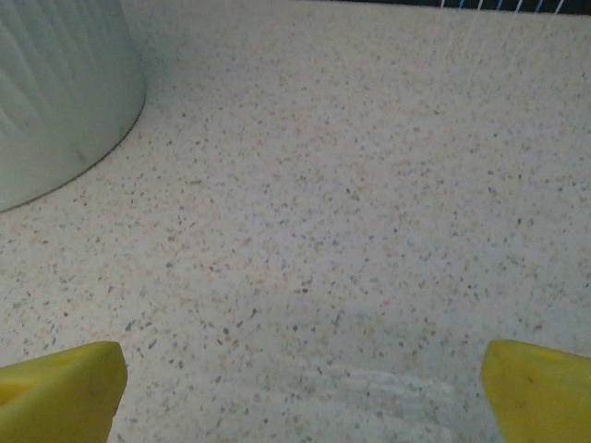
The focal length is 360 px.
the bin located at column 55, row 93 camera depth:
0.189m.
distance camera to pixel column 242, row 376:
0.160m.
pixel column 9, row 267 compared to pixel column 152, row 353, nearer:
Pixel column 152, row 353.
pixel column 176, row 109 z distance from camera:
0.279m.
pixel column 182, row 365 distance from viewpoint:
0.163m.
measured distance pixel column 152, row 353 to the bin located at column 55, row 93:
0.144m.
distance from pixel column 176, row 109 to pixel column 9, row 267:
0.154m.
